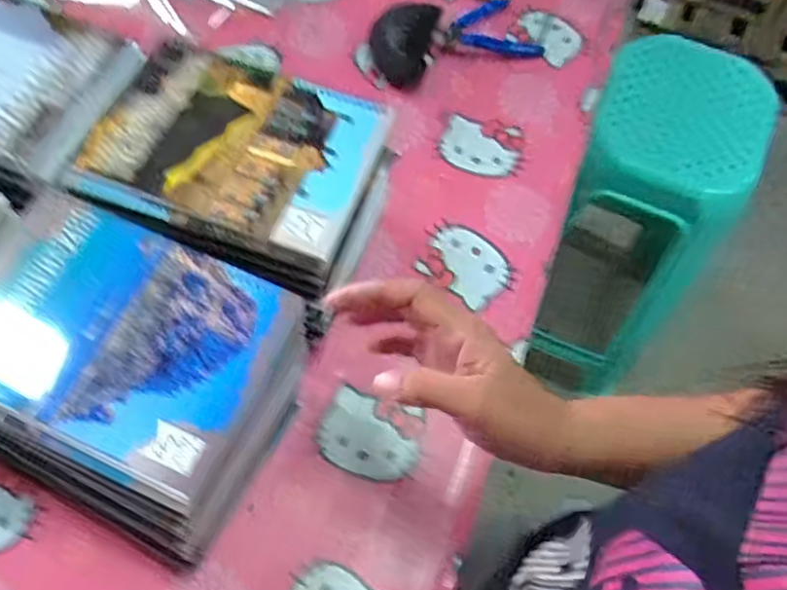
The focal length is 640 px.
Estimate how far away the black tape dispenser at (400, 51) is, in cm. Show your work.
Edges: (405, 2), (405, 90)
Physical span: about 9.0 cm
Span in the image = 90 - 2 = 88 px
Distance from the camera = focal length * physical span / span in the image = 640 * 9.0 / 88 = 65.5 cm
